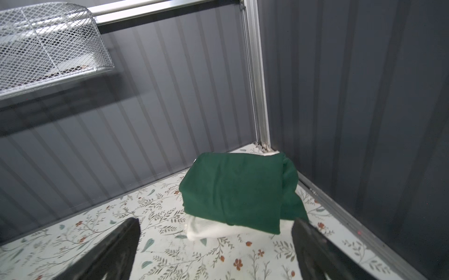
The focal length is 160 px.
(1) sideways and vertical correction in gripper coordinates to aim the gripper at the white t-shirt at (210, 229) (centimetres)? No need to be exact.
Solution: left: 1; down: 22
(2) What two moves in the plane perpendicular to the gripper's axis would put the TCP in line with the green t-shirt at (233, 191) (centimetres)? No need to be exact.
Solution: right: 4; down: 16
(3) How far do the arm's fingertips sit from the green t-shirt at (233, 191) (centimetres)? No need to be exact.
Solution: 25
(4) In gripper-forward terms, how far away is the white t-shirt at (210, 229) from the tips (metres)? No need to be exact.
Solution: 0.15
